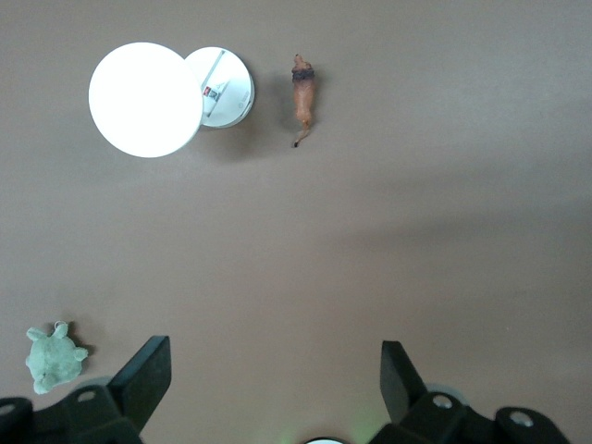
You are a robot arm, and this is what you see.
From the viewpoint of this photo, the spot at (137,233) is 0.63 m away.
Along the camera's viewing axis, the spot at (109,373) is 0.69 m out.
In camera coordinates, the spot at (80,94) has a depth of 0.59 m.
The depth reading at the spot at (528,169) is 0.60 m.
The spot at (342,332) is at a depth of 0.66 m.
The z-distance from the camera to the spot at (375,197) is 0.61 m.
